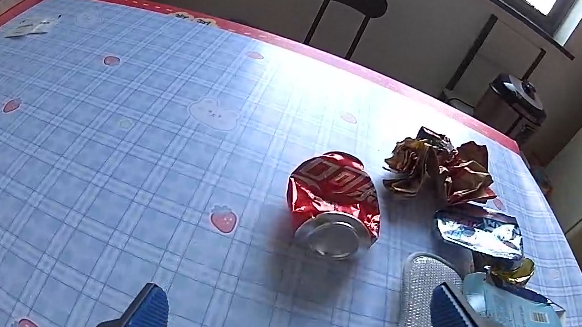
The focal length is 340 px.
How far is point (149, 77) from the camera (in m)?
0.415
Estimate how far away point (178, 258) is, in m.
0.280
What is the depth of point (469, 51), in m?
1.319
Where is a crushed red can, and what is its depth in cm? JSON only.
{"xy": [332, 195], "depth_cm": 34.3}
